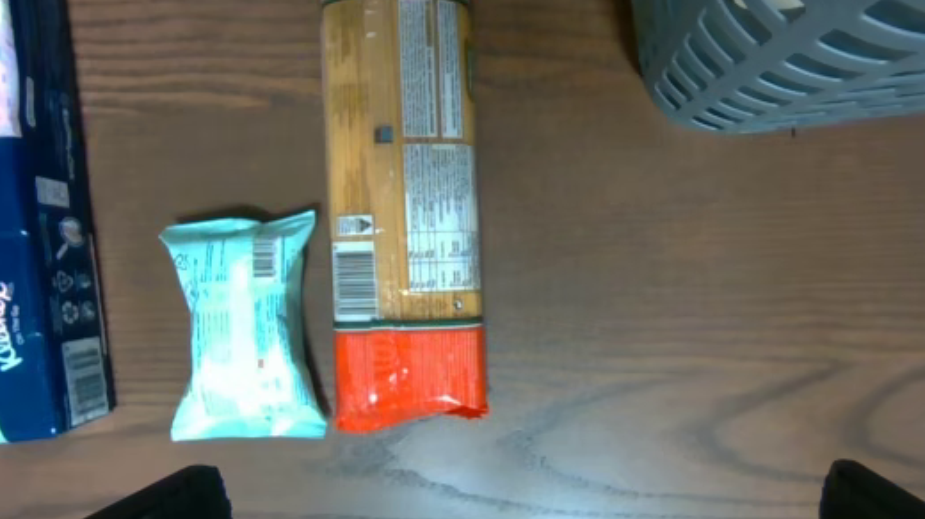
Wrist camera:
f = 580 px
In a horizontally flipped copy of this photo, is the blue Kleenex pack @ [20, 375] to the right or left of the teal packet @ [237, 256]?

right

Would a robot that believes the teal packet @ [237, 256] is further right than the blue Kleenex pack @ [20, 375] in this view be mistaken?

no

